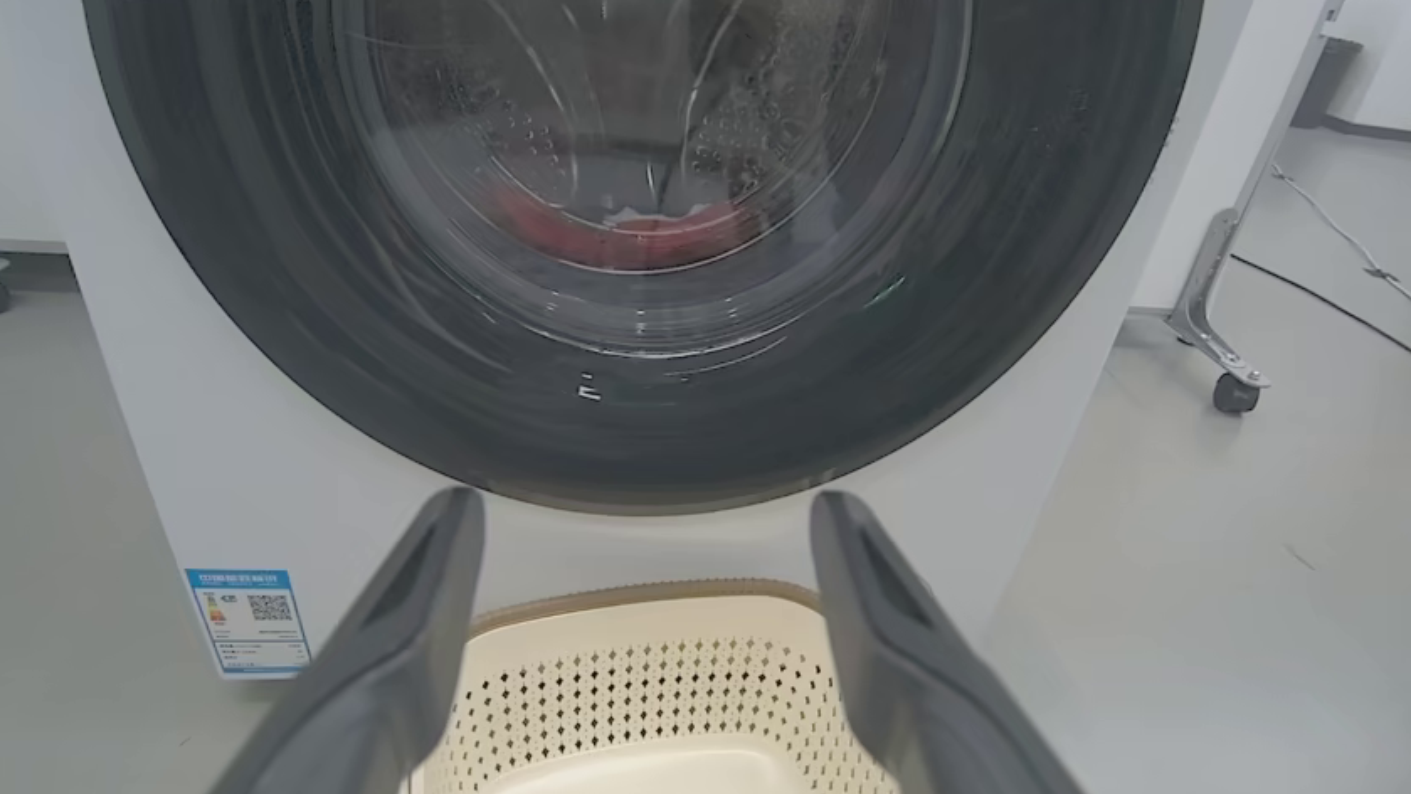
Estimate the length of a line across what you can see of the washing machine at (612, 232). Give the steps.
Actual span ≈ 56.9 cm
Endpoints: (64, 232), (1149, 232)
Span in the image = 1149 − 64 = 1085 px
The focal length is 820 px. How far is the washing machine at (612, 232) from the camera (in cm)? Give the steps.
Depth = focal length × actual span / span in the image = 820 × 56.9 / 1085 = 43.0 cm
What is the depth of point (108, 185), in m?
0.378
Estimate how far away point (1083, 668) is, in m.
0.715
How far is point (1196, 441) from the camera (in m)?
1.039
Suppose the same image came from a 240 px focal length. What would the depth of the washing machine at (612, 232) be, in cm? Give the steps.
Depth = focal length × actual span / span in the image = 240 × 56.9 / 1085 = 12.6 cm
